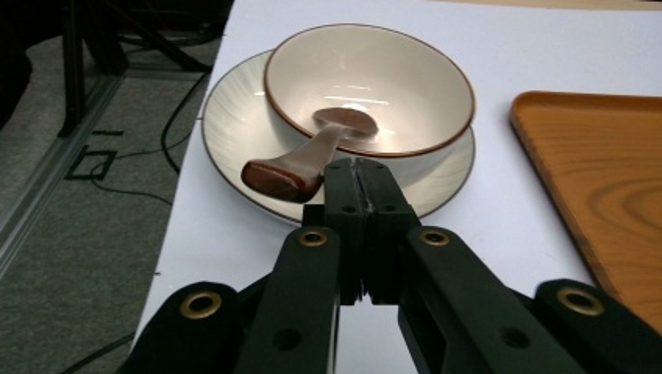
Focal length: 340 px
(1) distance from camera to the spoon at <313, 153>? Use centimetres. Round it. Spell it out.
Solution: Thirteen centimetres
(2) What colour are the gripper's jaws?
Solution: The gripper's jaws are black.
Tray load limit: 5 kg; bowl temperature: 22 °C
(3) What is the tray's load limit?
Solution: The tray's load limit is 5 kg.
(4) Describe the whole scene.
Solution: A cream bowl with a brown rim sits on a plate on a white table, with a brown utensil resting in the bowl. A wooden tray lies to the right, and a black gripper reaches in from the bottom. Grey flooring with dark cables is visible to the left.
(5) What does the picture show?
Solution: It shows a black gripper in front of a bowl with a brown utensil in it, set on a plate beside a wooden tray.
